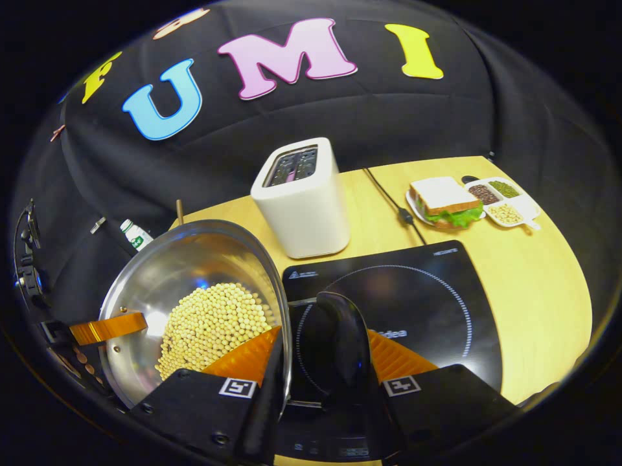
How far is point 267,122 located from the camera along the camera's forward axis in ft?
1.877

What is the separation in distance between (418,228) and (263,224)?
35.0 cm

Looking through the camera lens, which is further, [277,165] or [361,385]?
[277,165]

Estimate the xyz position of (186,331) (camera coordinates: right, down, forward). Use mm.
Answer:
(-142, 125, 179)

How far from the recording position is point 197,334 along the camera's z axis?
0.572ft

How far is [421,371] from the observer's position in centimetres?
6.1

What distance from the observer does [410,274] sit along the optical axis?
237mm

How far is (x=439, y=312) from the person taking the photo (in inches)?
7.25

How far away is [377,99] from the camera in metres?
0.516

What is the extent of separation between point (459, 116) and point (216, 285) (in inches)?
36.30

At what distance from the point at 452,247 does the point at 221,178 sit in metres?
0.752

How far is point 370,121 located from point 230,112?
0.456 meters

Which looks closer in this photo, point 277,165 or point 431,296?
point 431,296

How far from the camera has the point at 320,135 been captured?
62.0 centimetres

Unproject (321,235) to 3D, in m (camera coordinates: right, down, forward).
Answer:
(0.016, 0.004, 0.339)

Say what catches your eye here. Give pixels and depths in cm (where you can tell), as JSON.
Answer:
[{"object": "black induction cooktop", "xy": [419, 285], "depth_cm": 22.0}, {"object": "sandwich plate", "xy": [443, 202], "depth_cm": 31.7}, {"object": "divided dish", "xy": [503, 200]}, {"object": "black cable", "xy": [393, 204]}, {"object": "white toaster", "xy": [302, 197], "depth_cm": 28.3}]

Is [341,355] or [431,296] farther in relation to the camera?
[431,296]

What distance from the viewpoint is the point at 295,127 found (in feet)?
1.948
